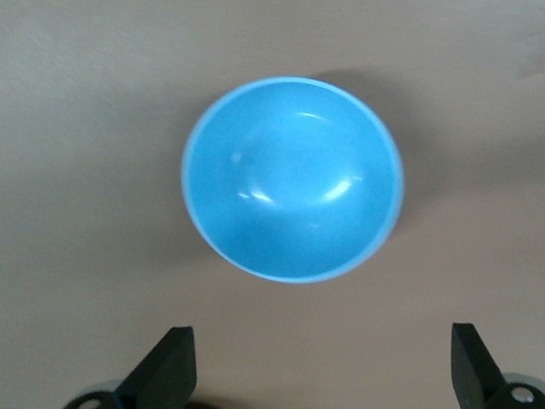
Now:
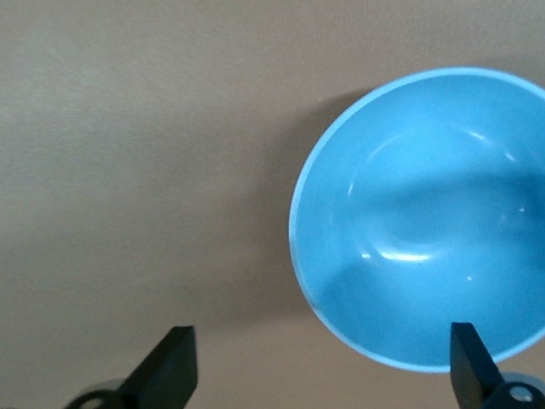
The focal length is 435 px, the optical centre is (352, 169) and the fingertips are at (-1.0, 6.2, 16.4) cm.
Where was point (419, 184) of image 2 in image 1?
[292, 156]
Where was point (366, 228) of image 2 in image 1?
[251, 185]
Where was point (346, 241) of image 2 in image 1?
[235, 194]
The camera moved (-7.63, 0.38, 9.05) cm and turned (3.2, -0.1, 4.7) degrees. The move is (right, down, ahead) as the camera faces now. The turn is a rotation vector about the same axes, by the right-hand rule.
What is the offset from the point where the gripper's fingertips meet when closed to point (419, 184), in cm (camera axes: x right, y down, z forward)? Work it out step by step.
Same point in image 1: (292, 156)
Lens distortion: small
With the camera's turn undone = (292, 156) rotated by (-3.2, 0.1, -4.7) degrees = (293, 185)
Shift in x = 293 − 419 = -126 px
Pixels from centre = 293 − 352 = -59 px
Depth = (focal length × move right − pixels from centre × move ahead) / shift = (435 × (-7.63) − (-59) × 9.05) / (-126) = (-3319.05 − (-533.95)) / (-126) = -2785.1 / (-126) = 22.1 cm
Right of the camera = (x − centre x) × depth / focal length = (419 − 352) × 22.1 / 435 = 3.4 cm
Down from the camera = (y − centre y) × depth / focal length = (184 − 169) × 22.1 / 435 = 0.8 cm
From the fingertips = (right, down, depth) − fingertips = (3.4, 0.8, 22.1) − (-1.0, 6.2, 16.4) = (4.4, -5.4, 5.7) cm
Between the fingers? no
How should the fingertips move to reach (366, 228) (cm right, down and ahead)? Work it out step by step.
Same point in image 1: (251, 185)
Lens distortion: small
With the camera's turn undone = (251, 185) rotated by (-3.2, 0.1, -4.7) degrees = (254, 218)
Shift in x = 254 − 366 = -112 px
Pixels from centre = 254 − 352 = -98 px
Depth = (focal length × move right − pixels from centre × move ahead) / shift = (435 × (-7.63) − (-98) × 9.05) / (-112) = (-3319.05 − (-886.9)) / (-112) = -2432.15 / (-112) = 21.7 cm
Right of the camera = (x − centre x) × depth / focal length = (366 − 352) × 21.7 / 435 = 0.7 cm
Down from the camera = (y − centre y) × depth / focal length = (228 − 169) × 21.7 / 435 = 2.9 cm
From the fingertips = (right, down, depth) − fingertips = (0.7, 2.9, 21.7) − (-1.0, 6.2, 16.4) = (1.7, -3.3, 5.3) cm
Between the fingers? no
